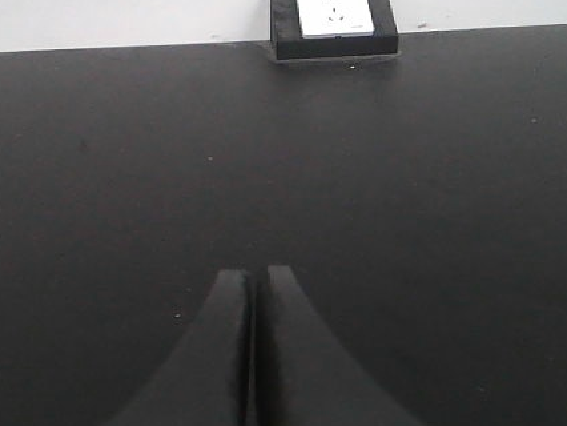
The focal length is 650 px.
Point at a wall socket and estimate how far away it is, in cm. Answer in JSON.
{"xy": [334, 9], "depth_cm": 80.9}
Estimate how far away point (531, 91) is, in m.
0.666
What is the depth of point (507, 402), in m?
0.294
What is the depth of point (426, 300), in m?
0.362
